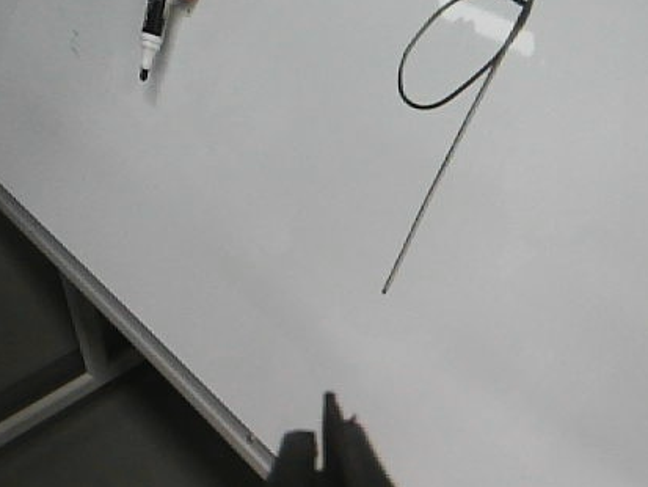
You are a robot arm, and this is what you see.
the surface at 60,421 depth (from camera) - 53.3 inches
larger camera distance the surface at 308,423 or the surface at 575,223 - The surface at 308,423
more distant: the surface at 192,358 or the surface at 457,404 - The surface at 192,358
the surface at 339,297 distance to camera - 18.2 inches
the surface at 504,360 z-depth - 15.7 inches
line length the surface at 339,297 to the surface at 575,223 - 5.8 inches
